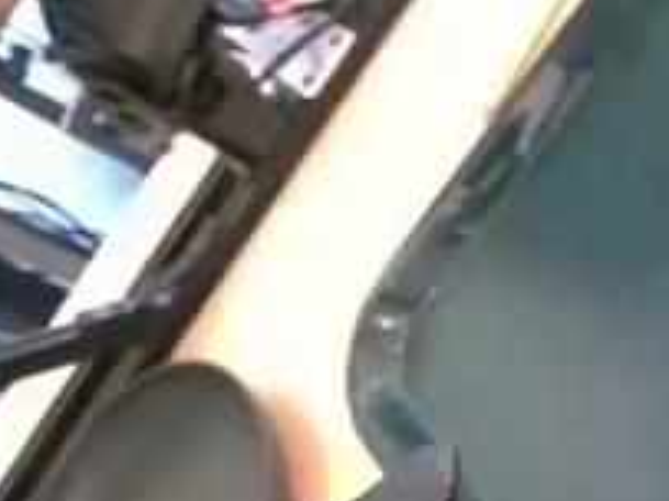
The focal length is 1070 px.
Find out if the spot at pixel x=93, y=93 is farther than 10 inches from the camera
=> Yes.
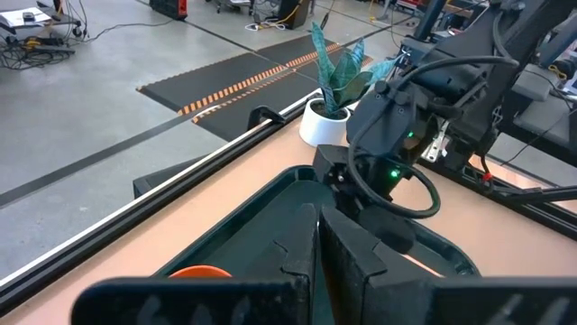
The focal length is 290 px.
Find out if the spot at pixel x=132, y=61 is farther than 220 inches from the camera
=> No.
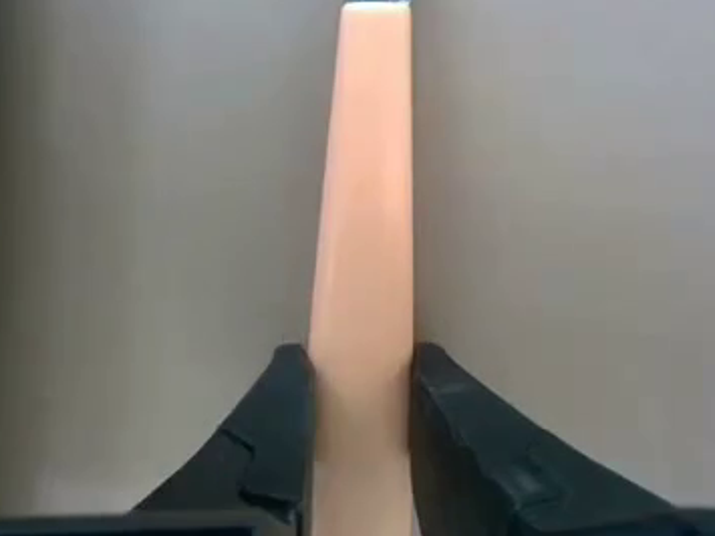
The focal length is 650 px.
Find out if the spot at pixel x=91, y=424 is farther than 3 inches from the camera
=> Yes.
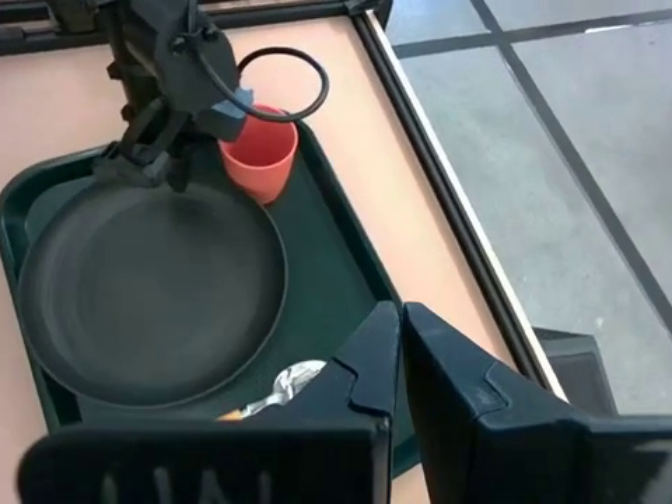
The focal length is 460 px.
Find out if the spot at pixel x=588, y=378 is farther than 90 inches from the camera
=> No.
